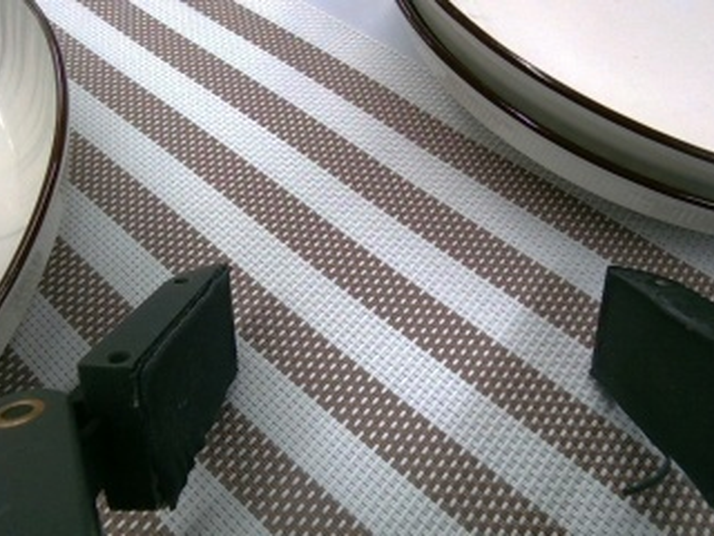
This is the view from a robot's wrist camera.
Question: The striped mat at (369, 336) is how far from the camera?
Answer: ~10.4 centimetres.

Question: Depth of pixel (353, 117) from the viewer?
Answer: ~13.4 centimetres.

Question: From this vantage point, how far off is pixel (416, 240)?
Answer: ~11.5 centimetres.

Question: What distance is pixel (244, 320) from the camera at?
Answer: ~10.6 centimetres.

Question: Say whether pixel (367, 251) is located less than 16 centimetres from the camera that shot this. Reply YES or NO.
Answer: YES.

